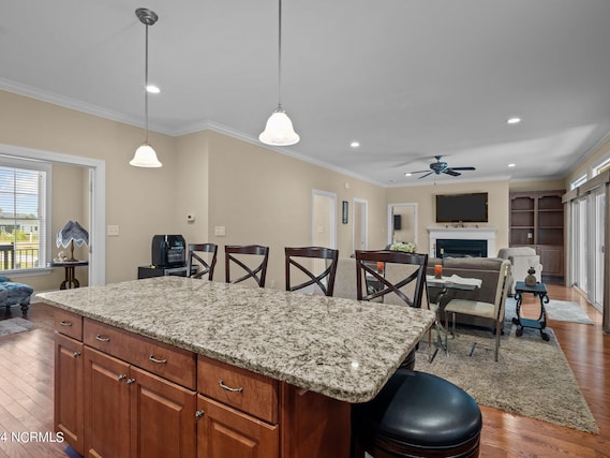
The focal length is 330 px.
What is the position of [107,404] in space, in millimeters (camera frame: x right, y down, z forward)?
(-863, 770, 1465)

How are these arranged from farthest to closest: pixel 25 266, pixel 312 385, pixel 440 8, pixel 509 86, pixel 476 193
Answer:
pixel 476 193 → pixel 25 266 → pixel 509 86 → pixel 440 8 → pixel 312 385

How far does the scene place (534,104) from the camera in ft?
11.4

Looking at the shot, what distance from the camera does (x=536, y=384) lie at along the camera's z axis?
2.57 meters

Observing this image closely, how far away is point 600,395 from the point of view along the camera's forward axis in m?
2.41

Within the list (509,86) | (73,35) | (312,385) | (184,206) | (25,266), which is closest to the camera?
(312,385)

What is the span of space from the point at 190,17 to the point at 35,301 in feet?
18.2

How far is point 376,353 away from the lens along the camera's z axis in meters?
1.00

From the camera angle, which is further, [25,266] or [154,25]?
[25,266]

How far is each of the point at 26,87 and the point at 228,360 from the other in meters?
3.68

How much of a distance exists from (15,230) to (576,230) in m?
10.5

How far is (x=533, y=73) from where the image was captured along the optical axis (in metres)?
2.79

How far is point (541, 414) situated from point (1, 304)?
6089mm

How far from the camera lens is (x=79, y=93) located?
3349 mm

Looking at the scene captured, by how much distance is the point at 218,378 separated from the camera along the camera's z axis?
1065mm

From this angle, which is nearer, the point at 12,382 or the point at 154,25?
the point at 154,25

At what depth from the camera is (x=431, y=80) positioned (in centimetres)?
299

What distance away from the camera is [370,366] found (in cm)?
91

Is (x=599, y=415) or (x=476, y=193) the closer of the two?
(x=599, y=415)

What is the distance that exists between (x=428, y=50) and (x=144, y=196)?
141 inches

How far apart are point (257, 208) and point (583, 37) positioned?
3.93 metres

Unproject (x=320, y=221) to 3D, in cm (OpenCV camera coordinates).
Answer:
(38, -18, 812)

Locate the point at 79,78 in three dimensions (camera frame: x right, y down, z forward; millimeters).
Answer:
(-2028, -1353, 3023)
